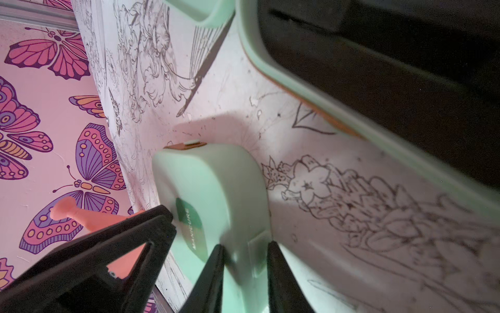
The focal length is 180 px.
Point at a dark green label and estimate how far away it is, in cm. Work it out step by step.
Position in the image: (191, 226)
Opposite edges: (185, 201), (198, 257)
Size in pixels = √((198 − 185)² + (257 − 201)²) = 57 px
Real size ≈ 3.8 cm
Distance from the camera = focal length × real size ÷ size in pixels = 180 × 3.8 ÷ 57 = 12.0 cm
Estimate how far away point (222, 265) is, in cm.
8.4
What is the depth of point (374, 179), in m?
0.061
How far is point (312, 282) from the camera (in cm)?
9.1
